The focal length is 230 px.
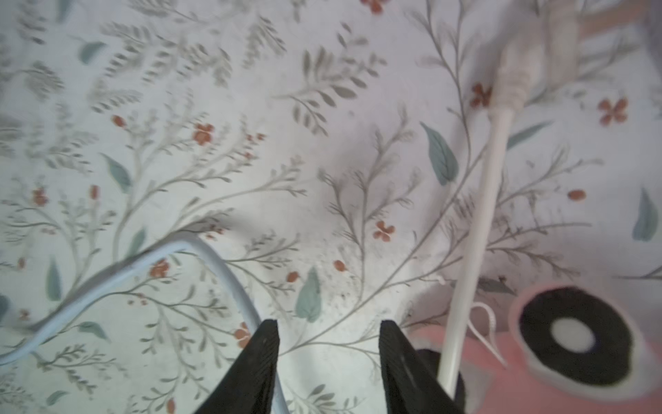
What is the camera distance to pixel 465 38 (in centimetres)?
12.6

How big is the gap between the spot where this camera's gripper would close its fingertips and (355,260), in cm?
5.2

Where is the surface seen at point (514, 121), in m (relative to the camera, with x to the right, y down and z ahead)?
(0.101, -0.041, 0.125)

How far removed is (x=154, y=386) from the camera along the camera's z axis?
167mm

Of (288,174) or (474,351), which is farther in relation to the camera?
(288,174)

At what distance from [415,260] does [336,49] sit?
0.410 feet

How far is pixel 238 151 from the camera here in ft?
0.487

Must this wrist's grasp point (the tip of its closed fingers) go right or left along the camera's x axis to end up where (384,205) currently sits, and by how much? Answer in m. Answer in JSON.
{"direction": "right", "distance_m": 0.033}

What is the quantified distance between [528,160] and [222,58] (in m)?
0.188

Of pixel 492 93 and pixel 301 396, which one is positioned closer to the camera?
pixel 492 93

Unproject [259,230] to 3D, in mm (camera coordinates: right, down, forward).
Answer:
(-44, 17, 149)

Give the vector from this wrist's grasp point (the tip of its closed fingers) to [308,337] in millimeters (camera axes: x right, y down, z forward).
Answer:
(-14, 30, 54)

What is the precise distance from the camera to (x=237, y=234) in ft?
0.498

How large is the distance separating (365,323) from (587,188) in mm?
138

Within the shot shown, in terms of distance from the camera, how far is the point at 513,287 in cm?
12.9

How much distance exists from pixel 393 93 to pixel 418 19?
39 millimetres

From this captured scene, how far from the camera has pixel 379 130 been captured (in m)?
0.135

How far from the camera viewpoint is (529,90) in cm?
12.2

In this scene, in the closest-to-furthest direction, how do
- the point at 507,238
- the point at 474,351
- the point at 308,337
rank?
the point at 474,351
the point at 507,238
the point at 308,337

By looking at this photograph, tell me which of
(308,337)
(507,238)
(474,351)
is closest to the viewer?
(474,351)

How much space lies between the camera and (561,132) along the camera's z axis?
12.2 centimetres

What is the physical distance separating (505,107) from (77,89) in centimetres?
27.1

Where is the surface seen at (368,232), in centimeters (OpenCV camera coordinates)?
(2.4, 1.7, 13.9)

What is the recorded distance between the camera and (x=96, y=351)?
17.2cm

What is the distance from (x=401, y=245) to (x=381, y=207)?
24mm

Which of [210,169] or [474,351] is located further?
[210,169]

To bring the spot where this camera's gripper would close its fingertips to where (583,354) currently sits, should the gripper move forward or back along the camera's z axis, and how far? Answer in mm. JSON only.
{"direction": "back", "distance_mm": 18}
